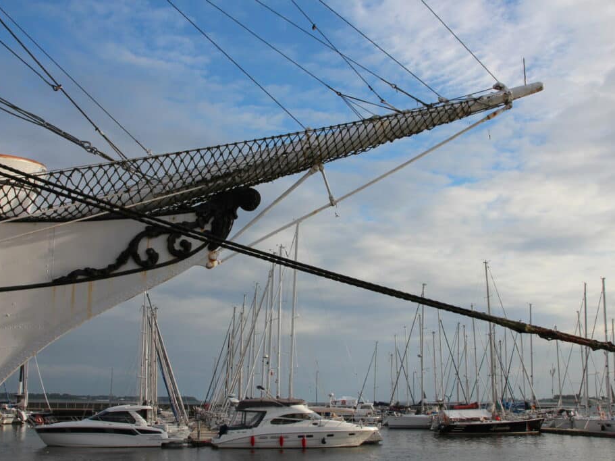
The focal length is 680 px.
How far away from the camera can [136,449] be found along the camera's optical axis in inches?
1423

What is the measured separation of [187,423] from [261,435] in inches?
382

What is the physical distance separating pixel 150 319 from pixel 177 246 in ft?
115

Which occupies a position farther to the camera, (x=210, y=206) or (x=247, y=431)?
(x=247, y=431)

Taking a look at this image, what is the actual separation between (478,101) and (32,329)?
25.0 feet

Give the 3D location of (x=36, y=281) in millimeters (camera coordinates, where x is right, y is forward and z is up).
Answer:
(-3766, 9506, -711)

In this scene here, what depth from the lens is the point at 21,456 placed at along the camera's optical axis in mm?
34303

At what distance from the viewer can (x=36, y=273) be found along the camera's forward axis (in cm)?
955

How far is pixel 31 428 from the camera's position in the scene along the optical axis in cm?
6398

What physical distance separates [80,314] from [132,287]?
80cm

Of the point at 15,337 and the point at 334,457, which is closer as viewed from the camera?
the point at 15,337

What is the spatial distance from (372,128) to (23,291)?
5.70 meters

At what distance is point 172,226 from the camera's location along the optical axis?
28.0 feet

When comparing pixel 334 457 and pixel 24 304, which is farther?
pixel 334 457

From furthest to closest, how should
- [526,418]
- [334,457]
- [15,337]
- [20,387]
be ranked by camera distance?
[20,387] > [526,418] > [334,457] > [15,337]

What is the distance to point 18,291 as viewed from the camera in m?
9.43

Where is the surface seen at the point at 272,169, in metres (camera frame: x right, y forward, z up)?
(-0.55, 10.75, 0.95)

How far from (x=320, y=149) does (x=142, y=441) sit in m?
29.3

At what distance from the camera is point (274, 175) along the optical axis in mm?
10821

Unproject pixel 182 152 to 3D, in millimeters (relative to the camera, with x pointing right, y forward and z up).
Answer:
(-1897, 10401, 1180)

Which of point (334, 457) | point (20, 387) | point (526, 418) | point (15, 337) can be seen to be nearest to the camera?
point (15, 337)

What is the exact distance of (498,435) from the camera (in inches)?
1964

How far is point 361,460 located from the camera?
32.2 metres
